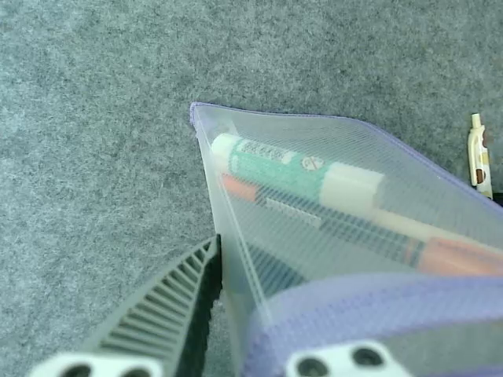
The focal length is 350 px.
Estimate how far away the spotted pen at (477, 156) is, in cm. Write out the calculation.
Real size ≈ 1.8 cm
Endpoints: (468, 157), (488, 155)
Size in pixels = √((488 − 468)² + (157 − 155)²) = 20 px
Distance from the camera = focal length × real size / size in pixels = 350 × 1.8 / 20 = 31.5 cm
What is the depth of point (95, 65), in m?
0.239
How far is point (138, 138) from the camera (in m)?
0.249
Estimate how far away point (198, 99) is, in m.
0.253
